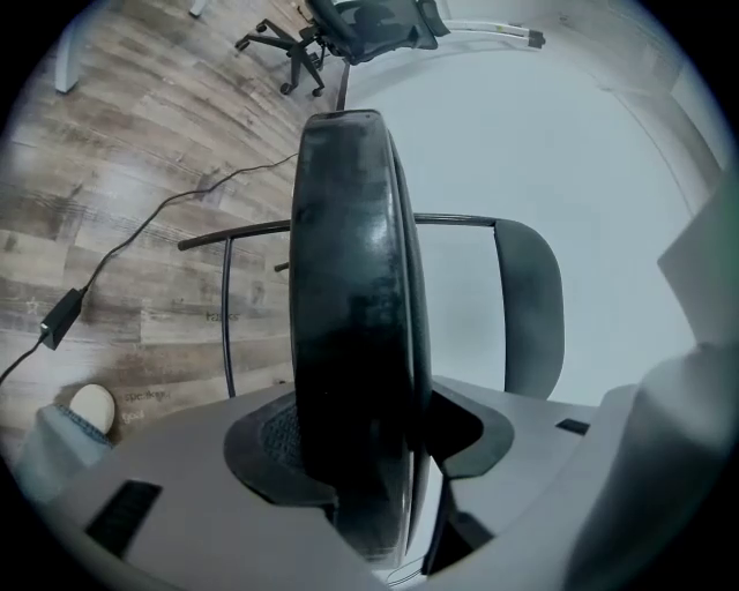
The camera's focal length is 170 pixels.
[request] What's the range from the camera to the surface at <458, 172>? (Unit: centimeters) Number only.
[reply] 60.0
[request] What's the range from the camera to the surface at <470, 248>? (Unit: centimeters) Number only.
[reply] 58.8
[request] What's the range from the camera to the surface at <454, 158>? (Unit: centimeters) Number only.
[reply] 61.1
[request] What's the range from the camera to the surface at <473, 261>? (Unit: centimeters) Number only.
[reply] 58.3
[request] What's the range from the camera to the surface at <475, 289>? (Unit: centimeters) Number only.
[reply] 57.7
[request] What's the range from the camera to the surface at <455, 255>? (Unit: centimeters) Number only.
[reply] 60.9
